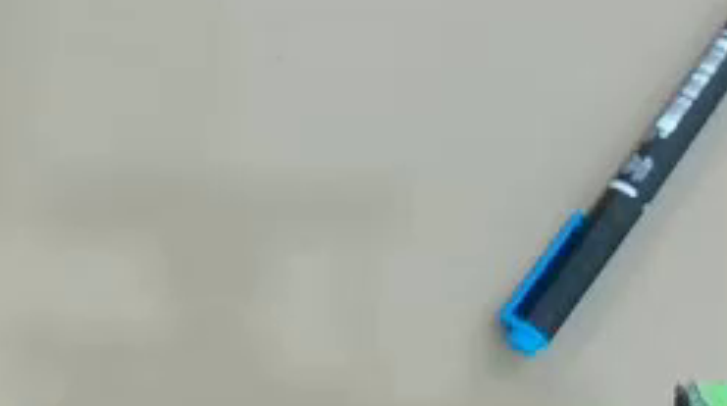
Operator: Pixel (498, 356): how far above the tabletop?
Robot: 0 mm
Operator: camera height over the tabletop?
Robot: 248 mm
